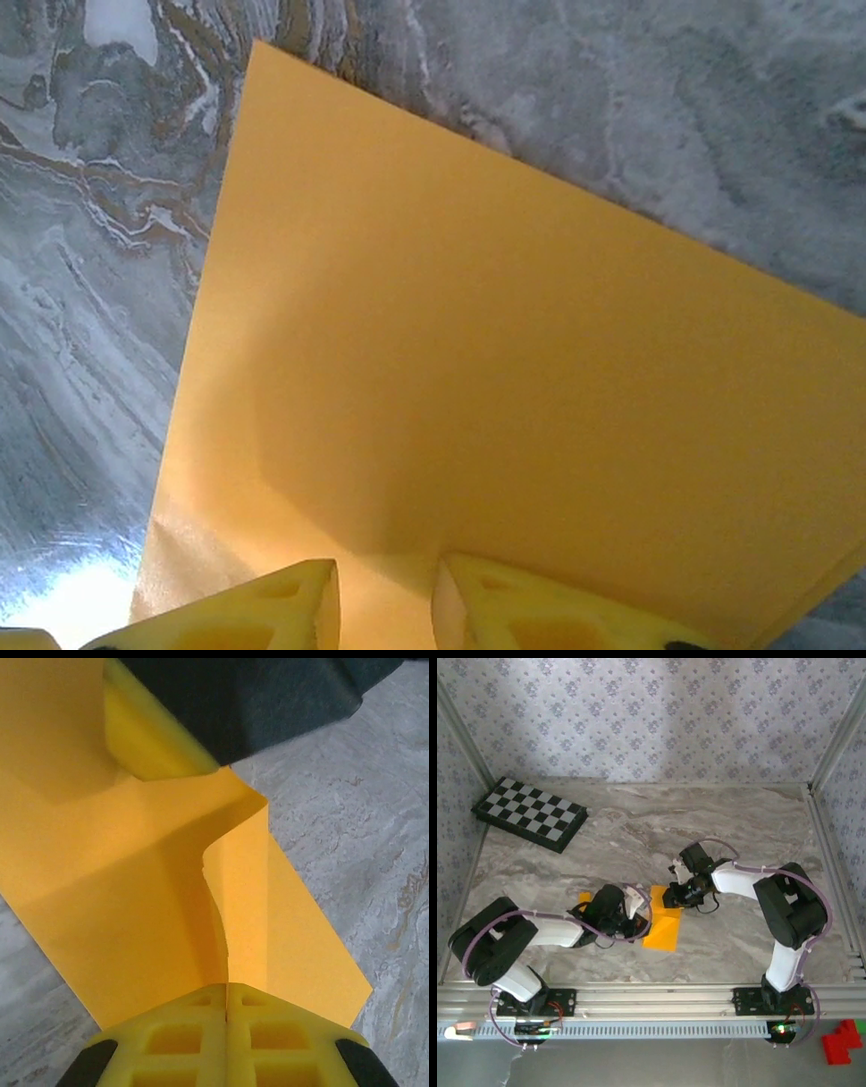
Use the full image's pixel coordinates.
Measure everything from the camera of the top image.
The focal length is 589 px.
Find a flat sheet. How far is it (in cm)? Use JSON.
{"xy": [505, 345], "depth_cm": 7.7}
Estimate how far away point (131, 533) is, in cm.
14.5
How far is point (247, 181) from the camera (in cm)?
9.5
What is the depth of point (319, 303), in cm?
9.2
